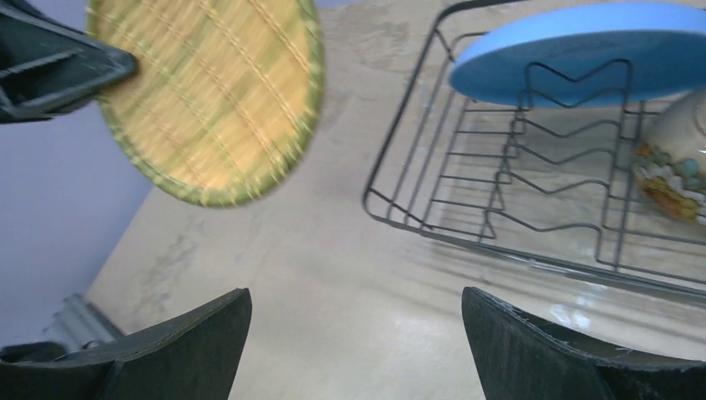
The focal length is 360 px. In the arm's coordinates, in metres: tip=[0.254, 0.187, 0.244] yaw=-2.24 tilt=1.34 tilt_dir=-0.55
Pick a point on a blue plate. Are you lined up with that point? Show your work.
Blue plate: pixel (584, 37)
Where the gripper would land if lowered straight down: (479, 369)
Gap right in the image ≈ 0.128 m
Gap up in the image ≈ 0.138 m
Image right, in the arm's axes = (cos(yaw), sin(yaw)) = (cos(-2.24), sin(-2.24)) = (-0.620, -0.784)
Image up, in the arm's axes = (-sin(yaw), cos(yaw)) = (0.784, -0.620)
Move = gap right × image right + gap up × image up = 0.128 × (-0.620, -0.784) + 0.138 × (0.784, -0.620) = (0.029, -0.186) m
New position = tip + move = (0.254, 0.187) + (0.029, -0.186) = (0.283, 0.001) m
Length of the move = √(0.029² + (-0.186)²) = 0.188 m
Lined up (within 0.02 m)? 0.188 ≥ 0.02, so no
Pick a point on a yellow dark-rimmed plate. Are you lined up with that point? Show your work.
Yellow dark-rimmed plate: pixel (211, 117)
Where the gripper would land if lowered straight down: (479, 369)
Gap right in the image ≈ -0.091 m
Gap up in the image ≈ 0.126 m
Image right, in the arm's axes = (cos(yaw), sin(yaw)) = (cos(-2.24), sin(-2.24)) = (-0.620, -0.784)
Image up, in the arm's axes = (-sin(yaw), cos(yaw)) = (0.784, -0.620)
Move = gap right × image right + gap up × image up = -0.091 × (-0.620, -0.784) + 0.126 × (0.784, -0.620) = (0.155, -0.007) m
New position = tip + move = (0.254, 0.187) + (0.155, -0.007) = (0.409, 0.180) m
Length of the move = √(0.155² + (-0.007)²) = 0.155 m
Lined up (within 0.02 m)? 0.155 ≥ 0.02, so no
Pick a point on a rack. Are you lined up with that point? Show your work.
Rack: pixel (501, 179)
Where the gripper would land if lowered straight down: (479, 369)
Gap right in the image ≈ 0.061 m
Gap up in the image ≈ 0.183 m
Image right, in the arm's axes = (cos(yaw), sin(yaw)) = (cos(-2.24), sin(-2.24)) = (-0.620, -0.784)
Image up, in the arm's axes = (-sin(yaw), cos(yaw)) = (0.784, -0.620)
Move = gap right × image right + gap up × image up = 0.061 × (-0.620, -0.784) + 0.183 × (0.784, -0.620) = (0.106, -0.161) m
New position = tip + move = (0.254, 0.187) + (0.106, -0.161) = (0.360, 0.026) m
Length of the move = √(0.106² + (-0.161)²) = 0.193 m
Lined up (within 0.02 m)? 0.193 ≥ 0.02, so no
